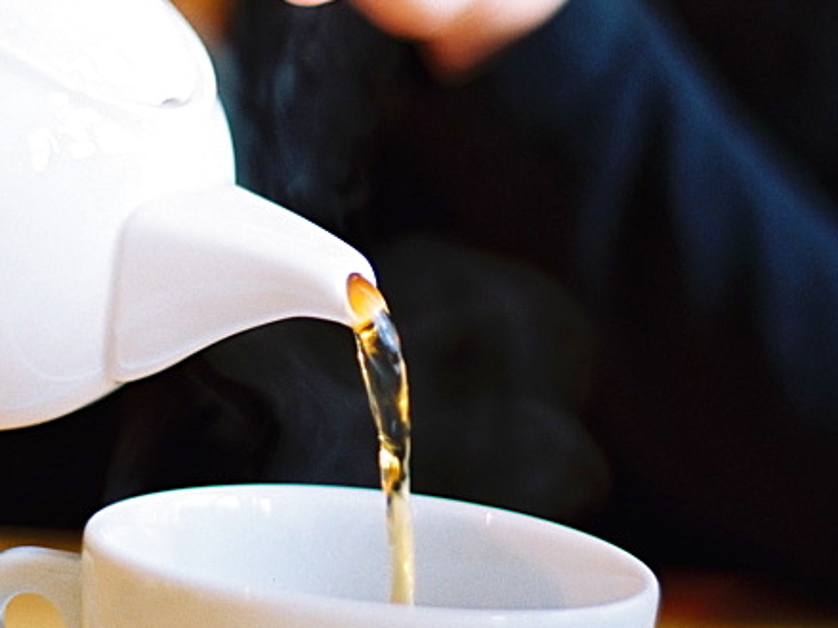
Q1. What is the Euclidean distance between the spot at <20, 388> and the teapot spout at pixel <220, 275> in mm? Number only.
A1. 48

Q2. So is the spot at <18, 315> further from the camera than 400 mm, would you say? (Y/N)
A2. Y

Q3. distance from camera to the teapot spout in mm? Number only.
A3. 517

